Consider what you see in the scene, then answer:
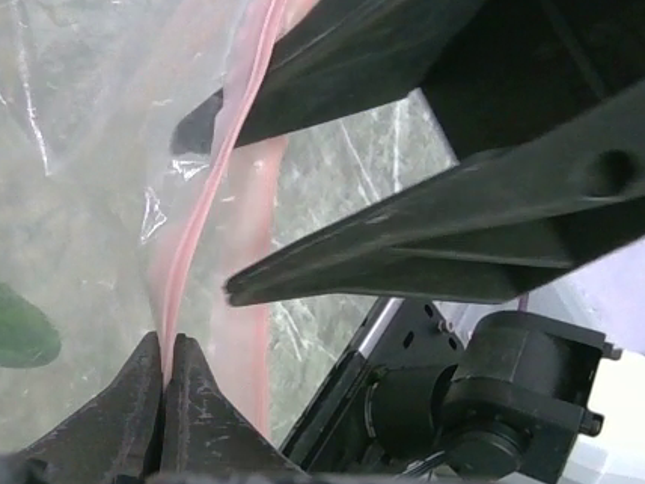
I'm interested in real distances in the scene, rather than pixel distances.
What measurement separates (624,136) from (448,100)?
0.072 meters

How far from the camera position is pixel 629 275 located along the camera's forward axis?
673mm

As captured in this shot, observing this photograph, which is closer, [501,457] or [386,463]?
[501,457]

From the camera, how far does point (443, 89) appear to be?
0.624ft

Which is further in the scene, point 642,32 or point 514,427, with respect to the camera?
point 514,427

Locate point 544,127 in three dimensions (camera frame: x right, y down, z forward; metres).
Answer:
(0.052, -0.027, 0.170)

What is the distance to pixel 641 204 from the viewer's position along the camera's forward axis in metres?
0.147

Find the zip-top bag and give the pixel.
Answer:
(18, 74)

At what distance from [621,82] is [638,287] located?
1.902 feet

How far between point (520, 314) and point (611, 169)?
28.0 centimetres

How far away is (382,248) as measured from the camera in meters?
0.142

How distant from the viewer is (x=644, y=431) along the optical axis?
1.128ft

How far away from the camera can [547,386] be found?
0.362 metres

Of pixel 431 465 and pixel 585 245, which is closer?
pixel 585 245

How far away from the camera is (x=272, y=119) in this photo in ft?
0.543

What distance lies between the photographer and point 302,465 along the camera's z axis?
41.6cm

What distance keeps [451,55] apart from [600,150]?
67mm

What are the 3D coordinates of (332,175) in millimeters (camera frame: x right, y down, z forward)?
(5, -49, 501)
